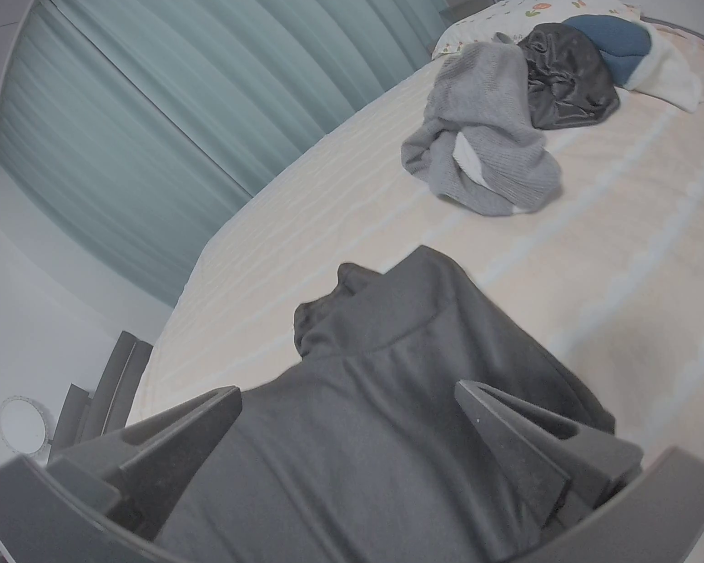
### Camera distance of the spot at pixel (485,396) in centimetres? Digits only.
7.6

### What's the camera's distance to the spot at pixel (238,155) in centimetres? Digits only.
116.3

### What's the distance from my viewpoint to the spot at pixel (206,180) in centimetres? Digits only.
123.2

